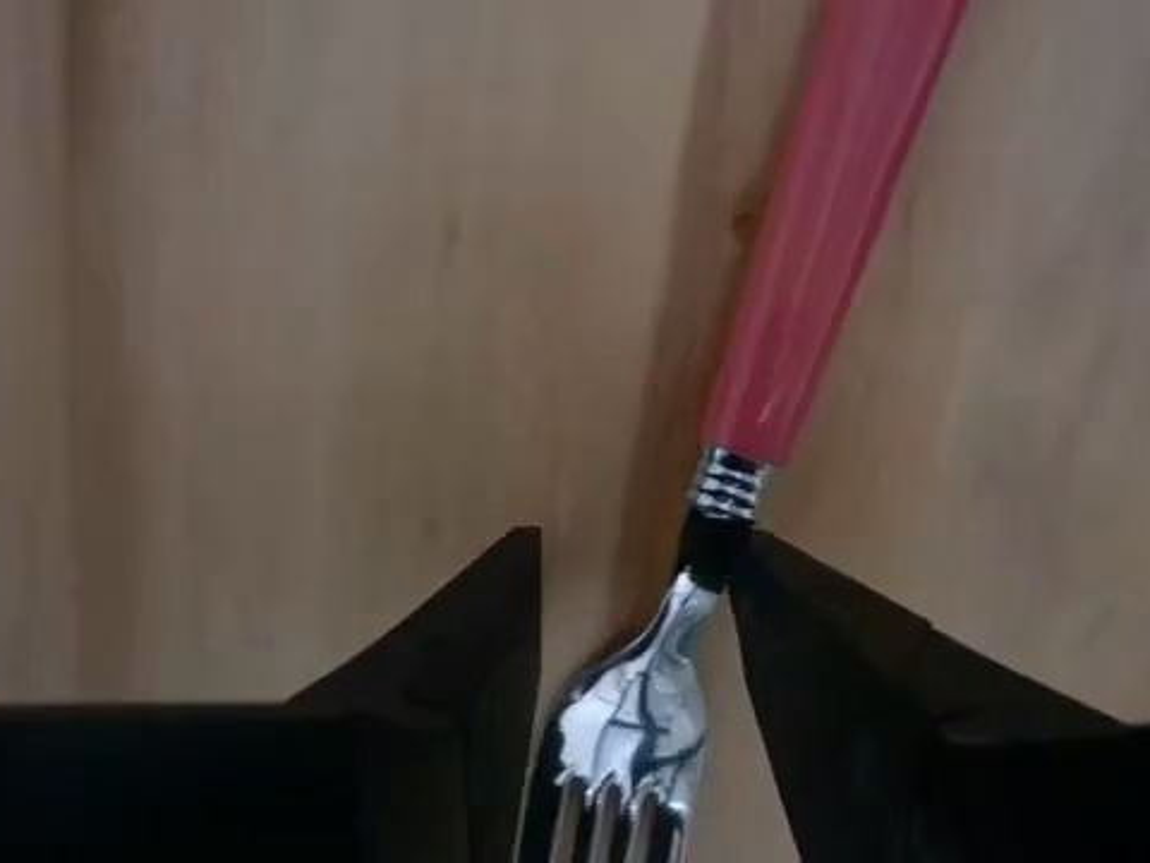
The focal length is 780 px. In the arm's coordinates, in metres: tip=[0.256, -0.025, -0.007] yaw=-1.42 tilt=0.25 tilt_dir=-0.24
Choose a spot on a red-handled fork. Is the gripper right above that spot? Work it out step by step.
Red-handled fork: at (621, 744)
Going straight down, the gripper lands at: (652, 563)
Error right in the image ≈ -0.005 m
Error up in the image ≈ -0.027 m
Image right, in the arm's axes = (cos(yaw), sin(yaw)) = (cos(-1.42), sin(-1.42)) = (0.150, -0.989)
Image up, in the arm's axes = (-sin(yaw), cos(yaw)) = (0.989, 0.150)
Move = error right × image right + error up × image up = -0.005 × (0.150, -0.989) + (-0.027) × (0.989, 0.150) = (-0.027, 0.001) m
Target = tip + move = (0.256, -0.025) + (-0.027, 0.001) = (0.229, -0.024) m
Distance to move = √((-0.027)² + 0.001²) = 0.027 m
Lined up (within 0.02 m)? 0.027 ≥ 0.02, so no
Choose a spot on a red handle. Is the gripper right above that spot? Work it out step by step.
Red handle: at (882, 39)
Going straight down, the gripper lands at: (652, 563)
Error right in the image ≈ 0.027 m
Error up in the image ≈ 0.070 m
Image right, in the arm's axes = (cos(yaw), sin(yaw)) = (cos(-1.42), sin(-1.42)) = (0.150, -0.989)
Image up, in the arm's axes = (-sin(yaw), cos(yaw)) = (0.989, 0.150)
Move = error right × image right + error up × image up = 0.027 × (0.150, -0.989) + 0.070 × (0.989, 0.150) = (0.073, -0.016) m
Target = tip + move = (0.256, -0.025) + (0.073, -0.016) = (0.329, -0.041) m
Distance to move = √(0.073² + (-0.016)²) = 0.075 m
Lined up (within 0.02 m)? 0.075 ≥ 0.02, so no
